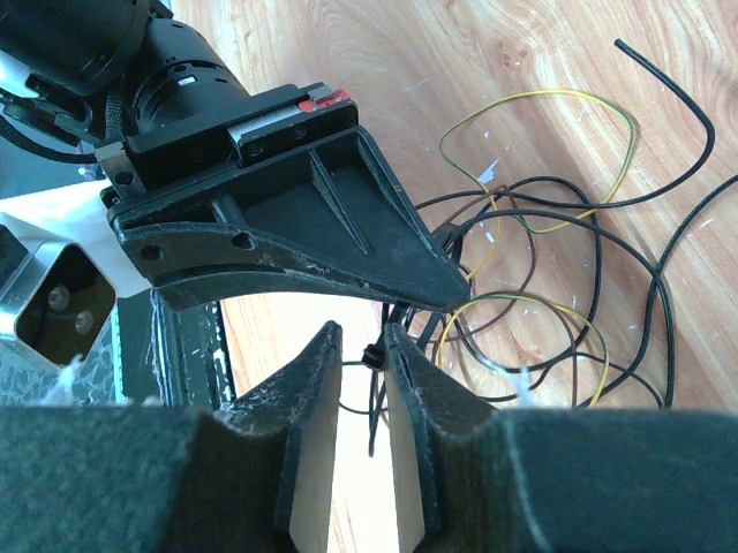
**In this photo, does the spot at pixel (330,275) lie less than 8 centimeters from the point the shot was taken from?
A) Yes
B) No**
B) No

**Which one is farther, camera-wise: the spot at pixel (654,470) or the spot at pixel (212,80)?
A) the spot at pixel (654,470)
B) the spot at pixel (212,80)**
B) the spot at pixel (212,80)

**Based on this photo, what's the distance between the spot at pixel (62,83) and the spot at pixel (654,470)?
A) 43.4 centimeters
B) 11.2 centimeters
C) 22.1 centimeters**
C) 22.1 centimeters

